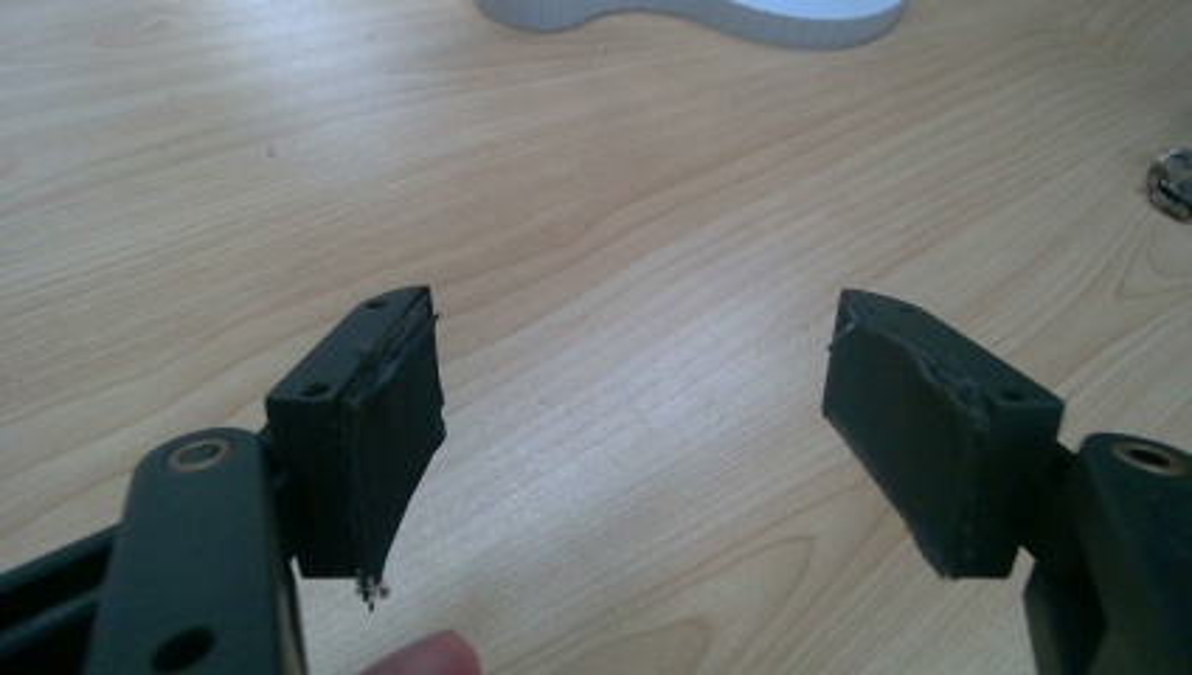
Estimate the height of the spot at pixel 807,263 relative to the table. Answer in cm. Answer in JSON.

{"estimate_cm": 0.0}

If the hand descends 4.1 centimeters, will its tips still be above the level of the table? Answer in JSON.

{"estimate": true}

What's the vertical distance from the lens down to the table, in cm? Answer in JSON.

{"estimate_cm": 16.5}

